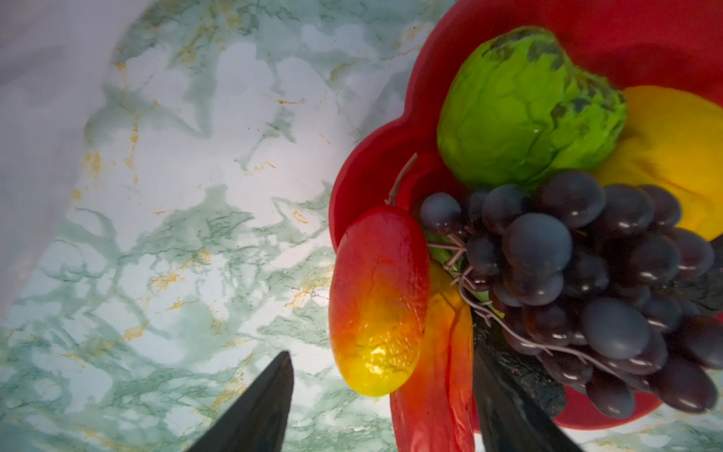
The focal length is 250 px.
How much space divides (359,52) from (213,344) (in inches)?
9.99

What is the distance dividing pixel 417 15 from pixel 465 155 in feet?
0.289

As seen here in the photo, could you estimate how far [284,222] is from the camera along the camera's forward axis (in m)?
0.185

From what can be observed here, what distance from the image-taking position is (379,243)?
0.336 ft

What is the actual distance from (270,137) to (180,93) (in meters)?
0.060

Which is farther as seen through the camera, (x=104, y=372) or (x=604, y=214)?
(x=104, y=372)

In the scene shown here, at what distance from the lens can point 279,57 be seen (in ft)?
0.496

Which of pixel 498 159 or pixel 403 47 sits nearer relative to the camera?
pixel 498 159

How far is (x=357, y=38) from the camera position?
0.147m

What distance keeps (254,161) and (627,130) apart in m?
0.202

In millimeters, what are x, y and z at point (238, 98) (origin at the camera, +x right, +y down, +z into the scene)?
(-90, -72, 159)

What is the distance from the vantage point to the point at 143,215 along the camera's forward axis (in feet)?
0.616

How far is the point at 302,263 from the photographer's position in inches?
7.73

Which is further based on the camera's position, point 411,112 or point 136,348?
point 136,348

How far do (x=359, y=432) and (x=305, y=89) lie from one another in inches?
11.82

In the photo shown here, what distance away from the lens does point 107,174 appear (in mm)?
178

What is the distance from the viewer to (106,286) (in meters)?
0.209

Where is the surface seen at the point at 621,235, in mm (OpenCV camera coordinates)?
(82, 5, 86)

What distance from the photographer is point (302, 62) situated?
0.498ft

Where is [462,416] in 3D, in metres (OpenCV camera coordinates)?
(0.042, 0.095, 0.130)

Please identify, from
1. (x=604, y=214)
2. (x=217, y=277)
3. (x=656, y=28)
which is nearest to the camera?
(x=604, y=214)

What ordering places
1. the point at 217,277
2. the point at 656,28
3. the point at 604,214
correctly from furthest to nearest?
the point at 217,277, the point at 656,28, the point at 604,214

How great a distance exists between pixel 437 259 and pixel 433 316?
29mm
